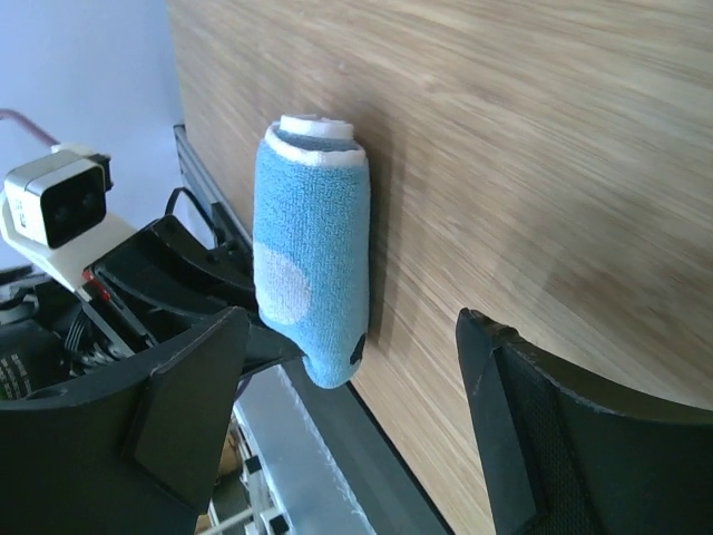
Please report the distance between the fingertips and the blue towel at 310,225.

Looks like 6.2cm.

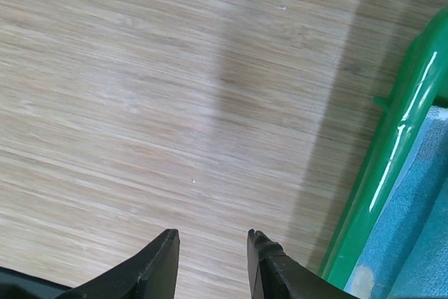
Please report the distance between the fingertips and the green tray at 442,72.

Looks like 11.3cm.

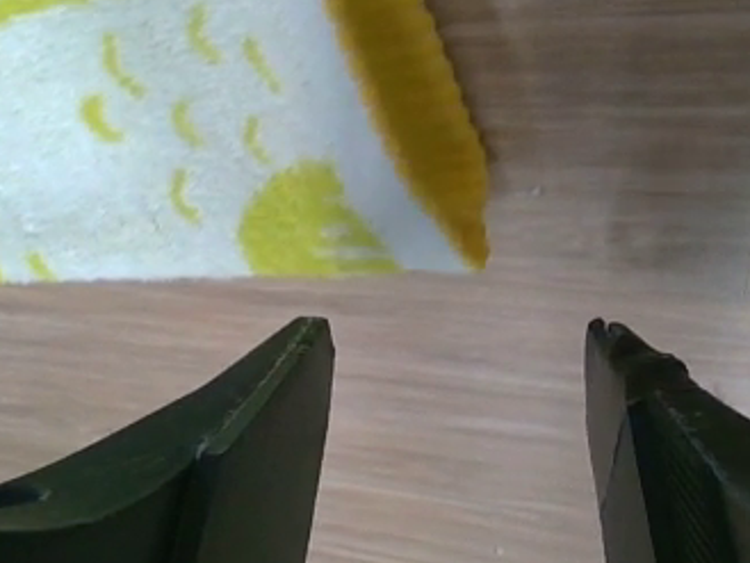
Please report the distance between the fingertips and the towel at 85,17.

Looks like 8.6cm.

